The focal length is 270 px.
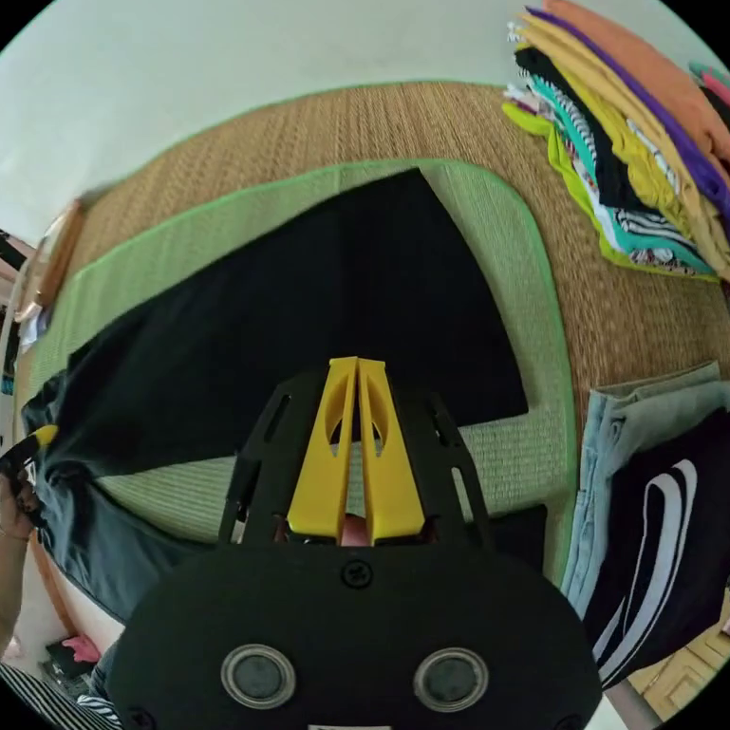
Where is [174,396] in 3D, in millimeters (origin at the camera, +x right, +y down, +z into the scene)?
(-254, 41, 301)

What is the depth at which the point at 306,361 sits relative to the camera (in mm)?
275

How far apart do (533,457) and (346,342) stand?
0.731 ft

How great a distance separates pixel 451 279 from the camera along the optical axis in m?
0.268

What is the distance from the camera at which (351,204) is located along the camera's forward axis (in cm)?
30.7

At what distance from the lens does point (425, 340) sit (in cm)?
26.1

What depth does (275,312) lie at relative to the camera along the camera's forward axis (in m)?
0.294

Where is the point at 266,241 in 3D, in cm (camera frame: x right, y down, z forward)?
(-13.0, -16.3, 31.9)

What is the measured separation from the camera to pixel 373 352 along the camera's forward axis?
0.265m

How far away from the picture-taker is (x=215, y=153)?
0.390 meters

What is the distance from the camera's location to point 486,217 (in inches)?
10.98

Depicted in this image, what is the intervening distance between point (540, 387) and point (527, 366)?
0.025 meters

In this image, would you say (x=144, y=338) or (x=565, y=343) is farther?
(x=144, y=338)

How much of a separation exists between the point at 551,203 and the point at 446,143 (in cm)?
17.8

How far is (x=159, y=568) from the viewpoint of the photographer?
9.68 inches

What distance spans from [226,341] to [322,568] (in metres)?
0.309

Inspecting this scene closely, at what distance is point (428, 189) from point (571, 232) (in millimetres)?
198

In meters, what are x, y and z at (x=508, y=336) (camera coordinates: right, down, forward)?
(0.146, -0.029, 0.250)

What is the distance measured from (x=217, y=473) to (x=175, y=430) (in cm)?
8.7

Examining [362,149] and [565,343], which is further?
[362,149]
